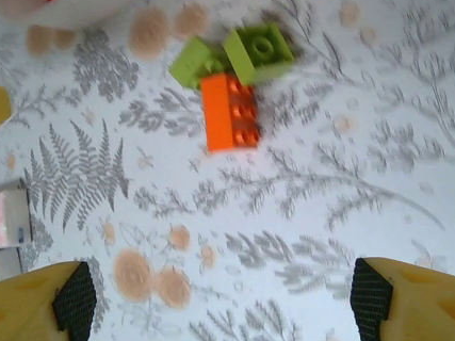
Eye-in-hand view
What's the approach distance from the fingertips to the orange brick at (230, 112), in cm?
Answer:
Roughly 16.6 cm.
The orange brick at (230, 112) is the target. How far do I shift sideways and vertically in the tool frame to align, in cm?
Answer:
Right by 0.8 cm and down by 3.3 cm.
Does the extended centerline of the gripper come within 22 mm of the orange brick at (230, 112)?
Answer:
No
